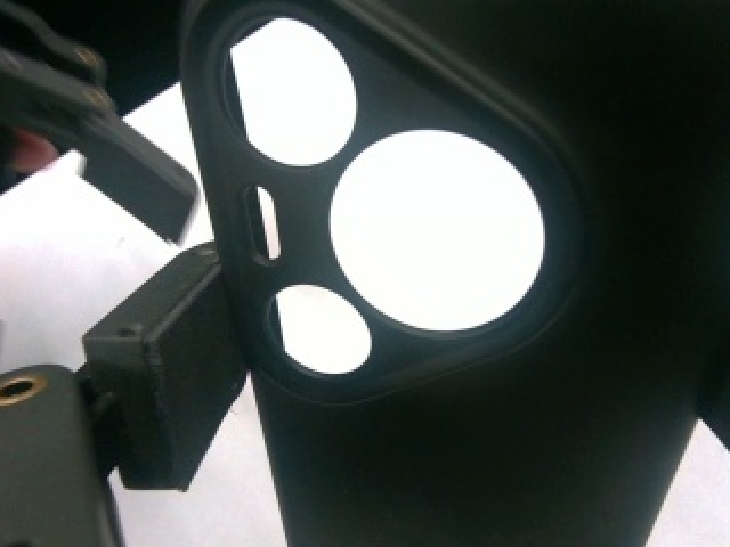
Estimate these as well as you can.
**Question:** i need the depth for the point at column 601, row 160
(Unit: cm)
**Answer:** Approx. 6.2 cm

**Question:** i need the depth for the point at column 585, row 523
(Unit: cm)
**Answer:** Approx. 8.8 cm

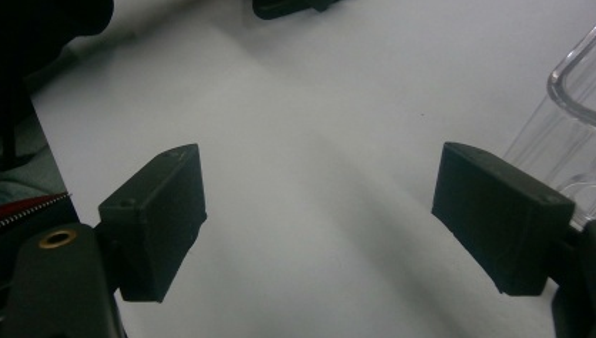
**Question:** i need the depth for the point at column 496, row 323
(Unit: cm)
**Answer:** Approx. 11.7 cm

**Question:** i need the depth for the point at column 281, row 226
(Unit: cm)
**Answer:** Approx. 15.7 cm

